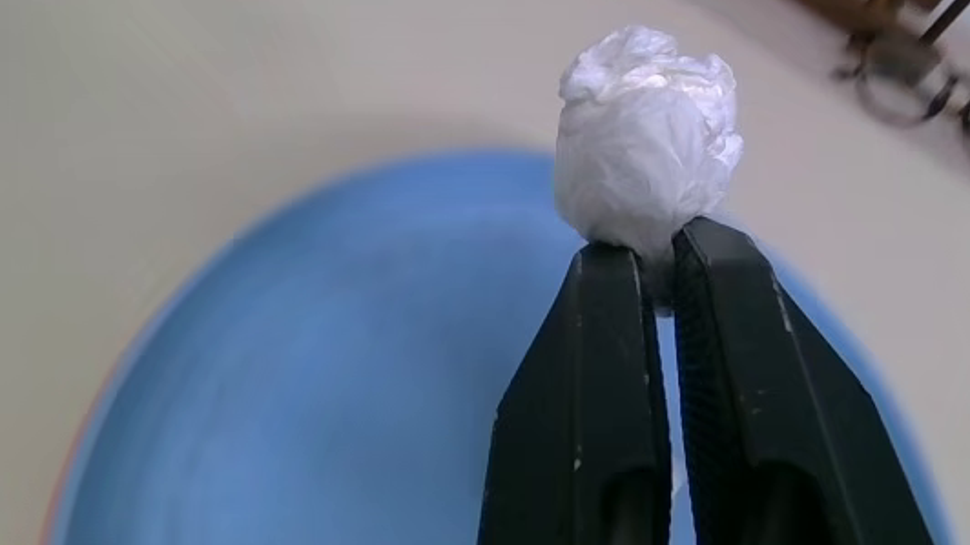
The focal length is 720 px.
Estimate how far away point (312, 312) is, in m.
0.176
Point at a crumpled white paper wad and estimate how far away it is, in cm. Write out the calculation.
Position in the image: (648, 139)
Edge pixels: (560, 113), (732, 173)
Apparent size = √((732 − 560)² + (173 − 113)²) = 182 px
Actual size ≈ 2.5 cm
Distance = focal length × actual size ÷ apparent size = 720 × 2.5 ÷ 182 = 9.9 cm
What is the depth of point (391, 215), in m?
0.200
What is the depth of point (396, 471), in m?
0.164
